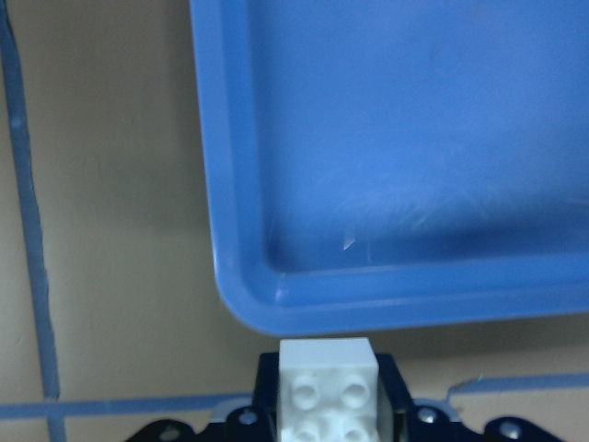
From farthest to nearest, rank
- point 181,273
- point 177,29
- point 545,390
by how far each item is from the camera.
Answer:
point 545,390 → point 181,273 → point 177,29

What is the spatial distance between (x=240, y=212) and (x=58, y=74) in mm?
125

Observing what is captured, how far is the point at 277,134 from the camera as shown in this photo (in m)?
0.239

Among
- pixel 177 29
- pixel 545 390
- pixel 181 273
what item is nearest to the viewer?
pixel 177 29

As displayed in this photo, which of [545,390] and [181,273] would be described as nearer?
[181,273]

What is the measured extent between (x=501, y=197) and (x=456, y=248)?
1.55 inches

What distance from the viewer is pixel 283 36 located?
23.1 cm

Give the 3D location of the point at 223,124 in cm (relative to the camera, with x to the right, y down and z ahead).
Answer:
(-3.6, -4.8, 20.7)

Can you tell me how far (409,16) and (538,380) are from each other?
0.777 feet

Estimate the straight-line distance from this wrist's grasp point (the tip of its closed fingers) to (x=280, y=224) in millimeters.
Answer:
106

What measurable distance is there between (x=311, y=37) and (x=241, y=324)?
0.555ft

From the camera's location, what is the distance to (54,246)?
244 millimetres

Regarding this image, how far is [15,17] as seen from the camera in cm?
22.4

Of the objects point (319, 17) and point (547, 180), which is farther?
point (547, 180)

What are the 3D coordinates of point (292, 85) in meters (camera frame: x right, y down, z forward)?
(-0.003, -0.076, 0.236)

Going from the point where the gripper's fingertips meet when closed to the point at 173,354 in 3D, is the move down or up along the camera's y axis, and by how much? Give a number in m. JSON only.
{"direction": "down", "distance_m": 0.022}

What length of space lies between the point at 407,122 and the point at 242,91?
9.3 cm

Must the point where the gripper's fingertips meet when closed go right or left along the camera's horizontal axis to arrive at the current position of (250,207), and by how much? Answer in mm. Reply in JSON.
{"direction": "left", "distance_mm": 38}

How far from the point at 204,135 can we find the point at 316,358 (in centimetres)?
12.1

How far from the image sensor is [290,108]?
0.779 feet

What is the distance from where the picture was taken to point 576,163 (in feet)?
0.820

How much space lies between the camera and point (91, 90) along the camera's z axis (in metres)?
0.232

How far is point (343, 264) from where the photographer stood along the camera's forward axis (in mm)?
252

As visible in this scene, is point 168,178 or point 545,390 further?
point 545,390

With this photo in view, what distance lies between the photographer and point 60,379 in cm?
25.7

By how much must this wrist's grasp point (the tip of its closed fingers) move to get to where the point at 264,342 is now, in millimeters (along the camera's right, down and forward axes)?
(-32, 15, 99)

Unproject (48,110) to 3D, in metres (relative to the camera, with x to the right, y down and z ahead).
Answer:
(-0.136, -0.061, 0.233)
